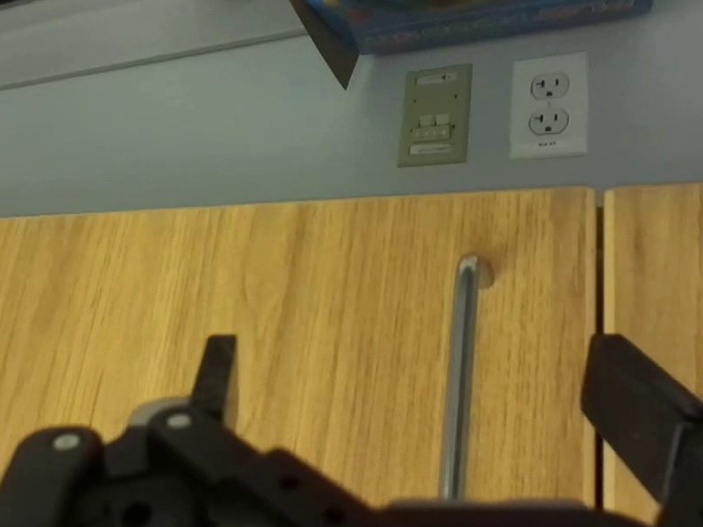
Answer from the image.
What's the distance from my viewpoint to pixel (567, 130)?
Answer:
Its depth is about 0.690 meters.
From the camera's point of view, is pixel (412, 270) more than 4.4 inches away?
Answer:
Yes.
